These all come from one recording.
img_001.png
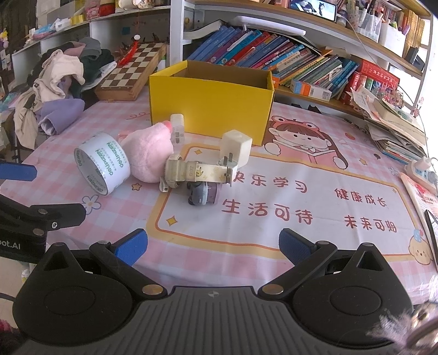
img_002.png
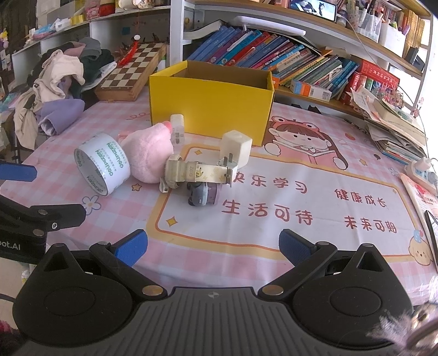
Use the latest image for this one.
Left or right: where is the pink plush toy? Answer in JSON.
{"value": "left"}
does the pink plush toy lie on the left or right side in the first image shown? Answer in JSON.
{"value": "left"}
